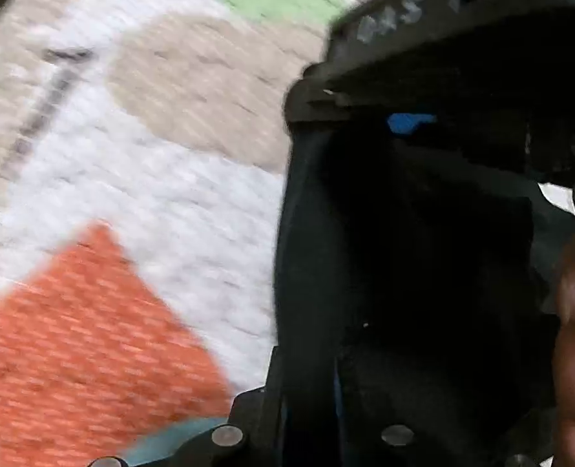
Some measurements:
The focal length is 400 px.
the spot at pixel [34, 213] compared to the spot at pixel [267, 202], nearer:
The spot at pixel [34, 213]
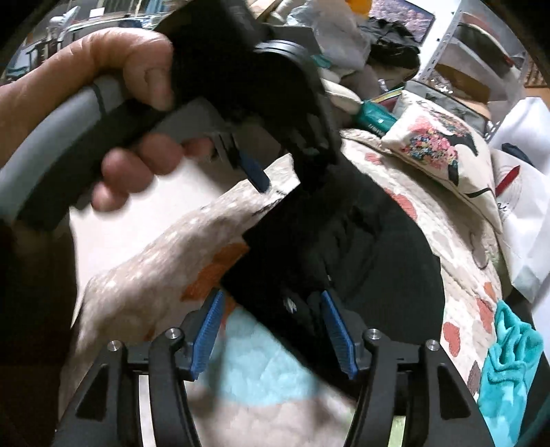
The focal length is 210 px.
the spot at pixel [209, 323] compared to the spot at pixel [256, 192], nearer:
The spot at pixel [209, 323]
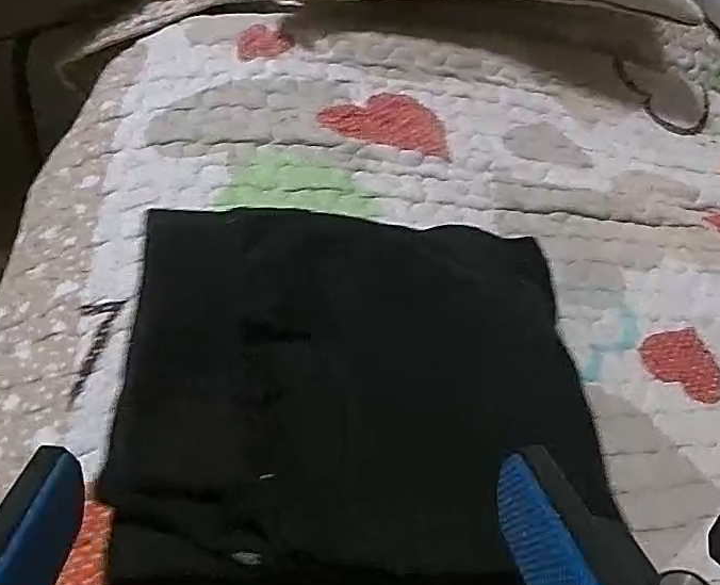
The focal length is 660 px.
the spot at pixel [168, 346] compared to the spot at pixel [293, 35], nearer:
The spot at pixel [168, 346]
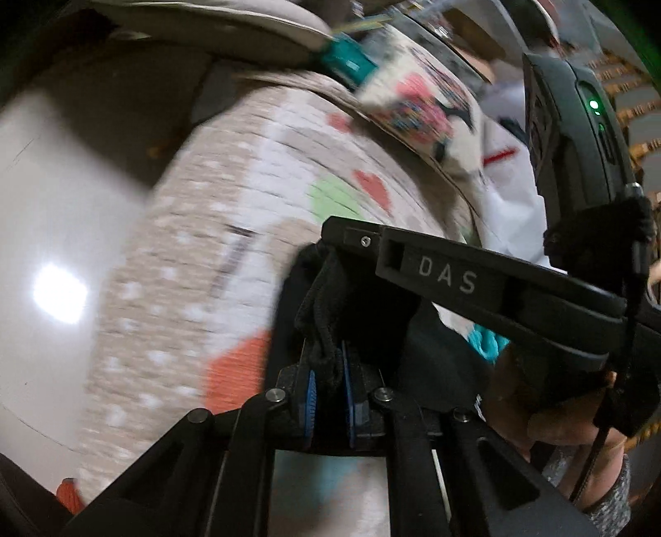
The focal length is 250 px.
the spot at pixel [312, 189] compared to the spot at pixel [245, 91], nearer:
The spot at pixel [312, 189]
